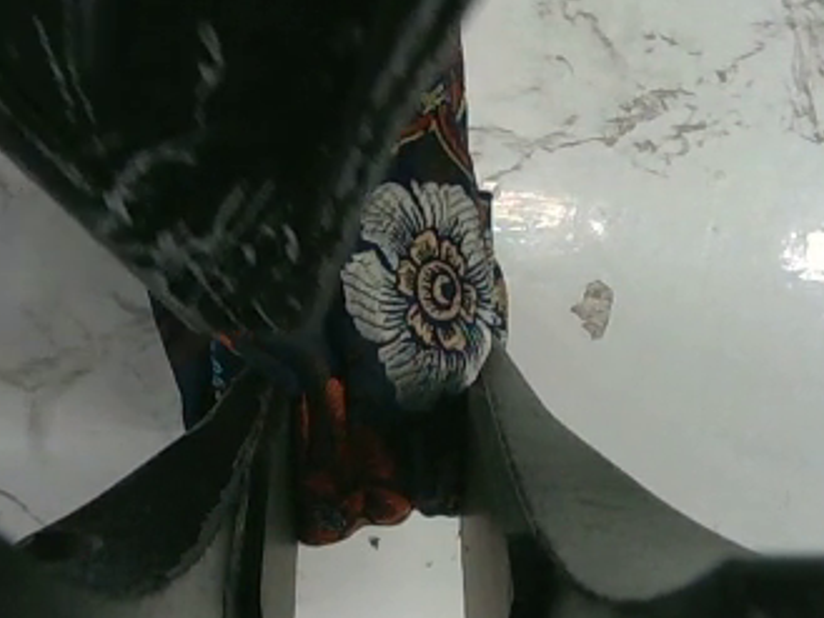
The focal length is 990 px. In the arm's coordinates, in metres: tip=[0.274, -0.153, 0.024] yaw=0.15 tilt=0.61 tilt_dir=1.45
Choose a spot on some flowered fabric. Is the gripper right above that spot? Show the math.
Flowered fabric: pixel (394, 356)
Going straight down, the gripper lands at: (384, 356)
Gap right in the picture ≈ -0.004 m
Gap up in the picture ≈ 0.014 m
Picture right, in the arm's axes = (cos(yaw), sin(yaw)) = (cos(0.15), sin(0.15)) = (0.989, 0.149)
Picture up, in the arm's axes = (-sin(yaw), cos(yaw)) = (-0.149, 0.989)
Move = gap right × picture right + gap up × picture up = -0.004 × (0.989, 0.149) + 0.014 × (-0.149, 0.989) = (-0.006, 0.013) m
Target = tip + move = (0.274, -0.153) + (-0.006, 0.013) = (0.268, -0.140) m
Length of the move = √((-0.006)² + 0.013²) = 0.014 m
Lined up (within 0.02 m)? 0.014 < 0.02, so yes
